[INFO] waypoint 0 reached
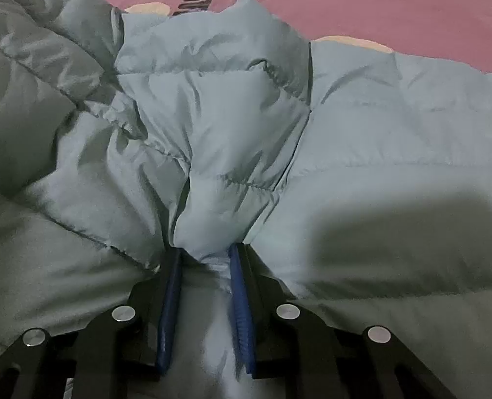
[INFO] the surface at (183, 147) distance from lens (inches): 5.6
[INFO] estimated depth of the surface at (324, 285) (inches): 4.0
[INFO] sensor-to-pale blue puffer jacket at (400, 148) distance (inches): 4.8
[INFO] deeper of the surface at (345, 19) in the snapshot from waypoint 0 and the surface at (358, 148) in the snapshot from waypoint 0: surface at (345, 19) in the snapshot from waypoint 0
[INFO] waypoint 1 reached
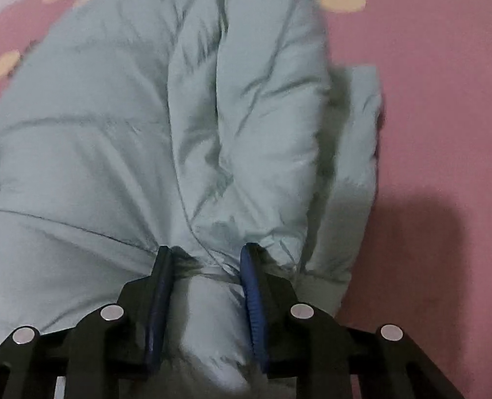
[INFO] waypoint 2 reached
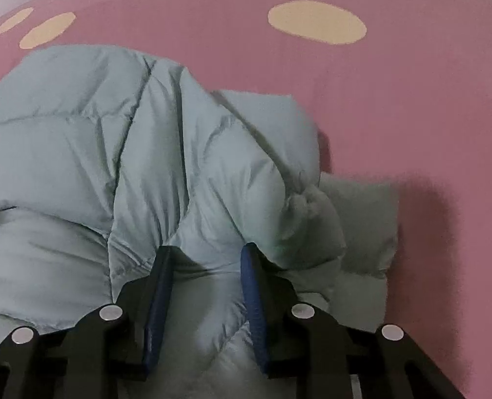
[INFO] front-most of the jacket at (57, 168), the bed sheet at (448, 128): jacket
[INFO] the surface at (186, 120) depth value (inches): 5.1
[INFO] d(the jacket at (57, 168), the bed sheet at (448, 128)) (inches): 10.2
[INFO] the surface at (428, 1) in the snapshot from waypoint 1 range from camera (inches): 13.2
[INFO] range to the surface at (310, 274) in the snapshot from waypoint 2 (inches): 4.4
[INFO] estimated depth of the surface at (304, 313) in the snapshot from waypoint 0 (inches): 3.0
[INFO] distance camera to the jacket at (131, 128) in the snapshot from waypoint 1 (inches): 5.1
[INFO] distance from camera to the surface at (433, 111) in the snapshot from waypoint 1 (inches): 8.2
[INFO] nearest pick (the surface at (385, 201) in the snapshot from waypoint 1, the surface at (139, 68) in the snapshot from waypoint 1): surface at (139, 68) in the snapshot from waypoint 1
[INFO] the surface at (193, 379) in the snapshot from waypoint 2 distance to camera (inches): 3.2
